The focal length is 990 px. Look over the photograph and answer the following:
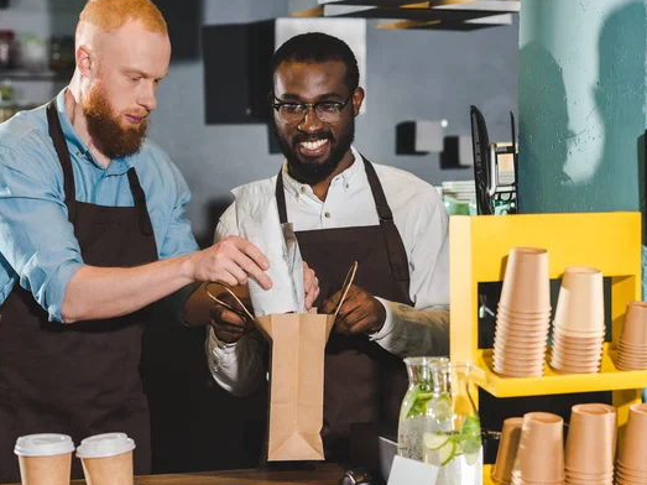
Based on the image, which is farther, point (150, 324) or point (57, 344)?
point (150, 324)

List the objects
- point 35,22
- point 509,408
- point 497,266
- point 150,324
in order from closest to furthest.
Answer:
1. point 497,266
2. point 509,408
3. point 150,324
4. point 35,22

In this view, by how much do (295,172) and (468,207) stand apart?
1.59m

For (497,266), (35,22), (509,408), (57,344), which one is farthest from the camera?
(35,22)

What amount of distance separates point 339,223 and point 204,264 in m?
0.87

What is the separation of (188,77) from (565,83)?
2470 mm

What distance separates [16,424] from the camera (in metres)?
2.54

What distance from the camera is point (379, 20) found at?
449cm

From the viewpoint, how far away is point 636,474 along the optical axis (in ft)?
5.35

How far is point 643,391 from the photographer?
72.5 inches

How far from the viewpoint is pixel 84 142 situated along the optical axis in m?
2.56

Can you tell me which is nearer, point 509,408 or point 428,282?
point 509,408

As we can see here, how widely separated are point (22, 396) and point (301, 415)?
3.41 feet

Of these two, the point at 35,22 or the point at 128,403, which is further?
the point at 35,22

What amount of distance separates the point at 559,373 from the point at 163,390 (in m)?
2.78

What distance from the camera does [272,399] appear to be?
179 centimetres

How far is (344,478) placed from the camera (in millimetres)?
1910

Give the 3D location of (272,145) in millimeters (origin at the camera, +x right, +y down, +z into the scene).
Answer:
(-223, -426, 4342)

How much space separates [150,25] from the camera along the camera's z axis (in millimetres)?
2476

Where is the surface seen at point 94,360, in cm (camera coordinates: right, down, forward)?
(-60, 31, 258)

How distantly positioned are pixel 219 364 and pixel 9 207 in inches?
26.7

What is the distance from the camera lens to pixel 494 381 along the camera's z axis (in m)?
1.61

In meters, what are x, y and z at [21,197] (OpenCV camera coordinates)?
(-0.70, -0.11, 2.31)
